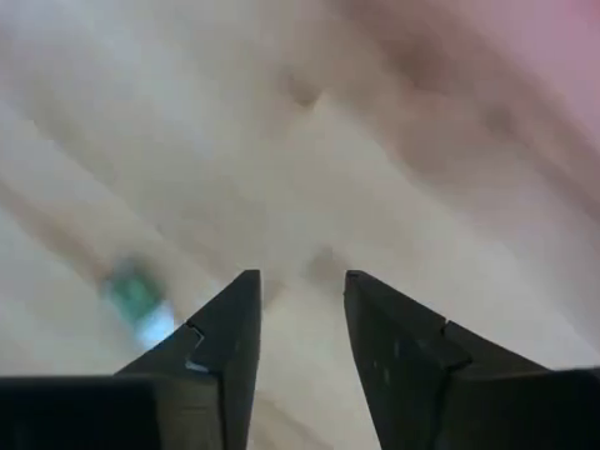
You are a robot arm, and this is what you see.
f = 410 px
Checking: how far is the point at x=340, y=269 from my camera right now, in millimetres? About 179 millimeters.
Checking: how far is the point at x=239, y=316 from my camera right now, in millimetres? About 78 millimeters.
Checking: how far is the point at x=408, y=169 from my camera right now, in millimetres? About 170 millimeters.
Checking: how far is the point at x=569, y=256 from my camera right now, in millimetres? About 177 millimeters.
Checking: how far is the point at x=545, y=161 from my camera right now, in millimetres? About 170 millimeters.
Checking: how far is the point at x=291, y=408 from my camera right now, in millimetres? About 192 millimeters.
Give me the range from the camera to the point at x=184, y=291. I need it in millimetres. About 182 millimeters.
